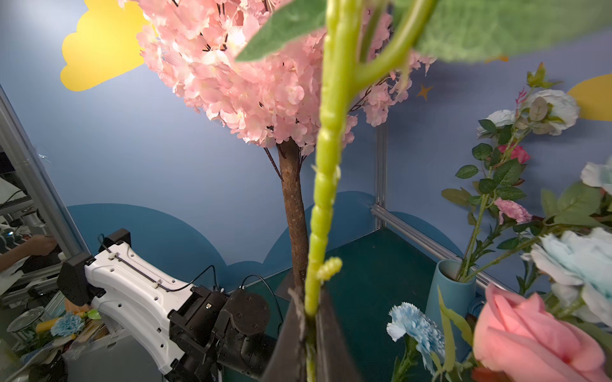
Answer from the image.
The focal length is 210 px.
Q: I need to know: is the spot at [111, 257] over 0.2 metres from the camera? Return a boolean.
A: True
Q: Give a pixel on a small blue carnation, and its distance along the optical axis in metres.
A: [413, 325], 0.257 metres
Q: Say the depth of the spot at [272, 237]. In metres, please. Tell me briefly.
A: The depth is 0.827 metres.
